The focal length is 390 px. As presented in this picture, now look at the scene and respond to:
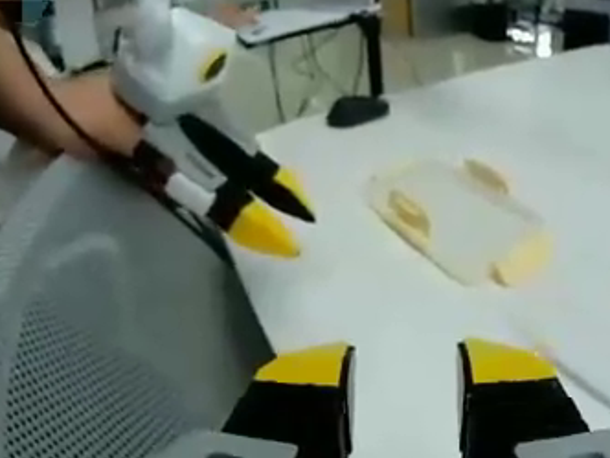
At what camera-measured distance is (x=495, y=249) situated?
0.30 m

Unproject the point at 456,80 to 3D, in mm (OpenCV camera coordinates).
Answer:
(294, -293, 685)

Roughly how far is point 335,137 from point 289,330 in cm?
33.4

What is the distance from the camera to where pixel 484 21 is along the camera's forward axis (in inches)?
151.25

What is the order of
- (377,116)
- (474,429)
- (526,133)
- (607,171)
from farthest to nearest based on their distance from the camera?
(377,116)
(526,133)
(607,171)
(474,429)

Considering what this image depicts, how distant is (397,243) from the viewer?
0.34 meters

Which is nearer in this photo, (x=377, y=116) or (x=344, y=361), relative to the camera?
(x=344, y=361)

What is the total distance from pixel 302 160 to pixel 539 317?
34.9 cm

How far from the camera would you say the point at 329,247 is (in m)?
0.35

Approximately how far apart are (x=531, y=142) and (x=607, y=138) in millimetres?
118

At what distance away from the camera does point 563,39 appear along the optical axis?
3069 mm

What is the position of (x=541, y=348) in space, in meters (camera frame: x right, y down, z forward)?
(0.151, 0.088, 0.220)

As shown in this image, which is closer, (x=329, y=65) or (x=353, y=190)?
(x=353, y=190)

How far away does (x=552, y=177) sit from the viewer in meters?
0.36

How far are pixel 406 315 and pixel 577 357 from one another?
127 mm

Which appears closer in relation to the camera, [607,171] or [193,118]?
[193,118]

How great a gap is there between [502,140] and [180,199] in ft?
1.33

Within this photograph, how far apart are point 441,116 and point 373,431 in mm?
474

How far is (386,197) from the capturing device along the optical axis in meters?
0.40

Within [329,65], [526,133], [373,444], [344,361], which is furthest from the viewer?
[329,65]

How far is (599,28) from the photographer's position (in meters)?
2.66

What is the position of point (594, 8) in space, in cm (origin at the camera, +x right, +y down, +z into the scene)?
(292.9, -224.7, 271.4)

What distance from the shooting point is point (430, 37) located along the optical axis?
4260 mm
